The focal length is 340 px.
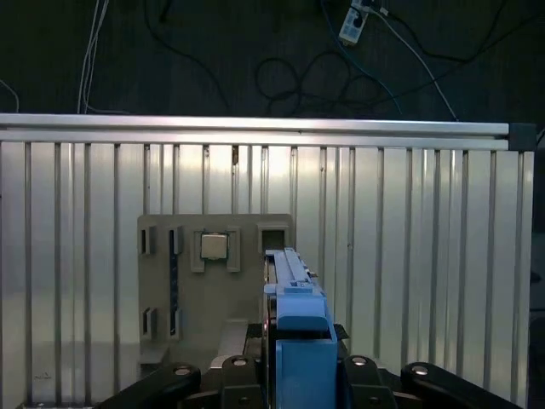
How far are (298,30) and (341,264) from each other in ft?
3.669

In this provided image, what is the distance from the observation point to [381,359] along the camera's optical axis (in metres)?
0.466

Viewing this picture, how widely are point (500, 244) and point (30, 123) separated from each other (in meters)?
0.664

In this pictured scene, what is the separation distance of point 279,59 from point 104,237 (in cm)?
106.3

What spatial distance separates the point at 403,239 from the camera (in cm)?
46.4

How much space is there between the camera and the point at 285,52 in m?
1.284

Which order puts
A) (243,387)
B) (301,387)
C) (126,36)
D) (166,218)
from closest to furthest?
(243,387), (301,387), (166,218), (126,36)

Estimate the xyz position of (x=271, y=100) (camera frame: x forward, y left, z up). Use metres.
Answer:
(1.288, 0.000, 0.418)

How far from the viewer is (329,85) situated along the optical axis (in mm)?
1292

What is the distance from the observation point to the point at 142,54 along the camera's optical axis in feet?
4.180

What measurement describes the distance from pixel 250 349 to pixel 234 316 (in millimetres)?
336

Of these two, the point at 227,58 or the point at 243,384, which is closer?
the point at 243,384

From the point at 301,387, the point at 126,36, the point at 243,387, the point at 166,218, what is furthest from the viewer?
the point at 126,36

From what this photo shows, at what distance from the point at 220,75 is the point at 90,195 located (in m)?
0.964

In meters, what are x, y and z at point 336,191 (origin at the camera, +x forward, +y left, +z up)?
(0.464, -0.090, 0.025)

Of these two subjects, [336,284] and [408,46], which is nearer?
[336,284]

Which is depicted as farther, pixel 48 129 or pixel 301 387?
pixel 48 129

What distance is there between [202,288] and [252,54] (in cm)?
108.5

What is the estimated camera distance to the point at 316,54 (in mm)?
1287

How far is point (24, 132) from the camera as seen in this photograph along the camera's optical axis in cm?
44.8

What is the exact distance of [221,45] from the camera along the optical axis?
4.193 feet

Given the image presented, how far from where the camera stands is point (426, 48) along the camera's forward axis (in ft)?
4.265

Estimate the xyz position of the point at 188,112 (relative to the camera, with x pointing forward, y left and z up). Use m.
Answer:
(1.282, 0.314, 0.368)
